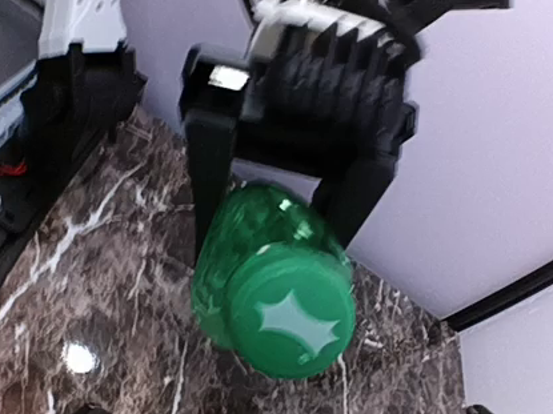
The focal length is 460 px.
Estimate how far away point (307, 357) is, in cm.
10.1
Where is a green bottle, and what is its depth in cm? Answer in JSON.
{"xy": [272, 278], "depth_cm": 9.7}
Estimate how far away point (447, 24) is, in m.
0.487
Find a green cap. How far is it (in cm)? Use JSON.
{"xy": [289, 301], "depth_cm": 9.8}
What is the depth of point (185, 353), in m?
0.422
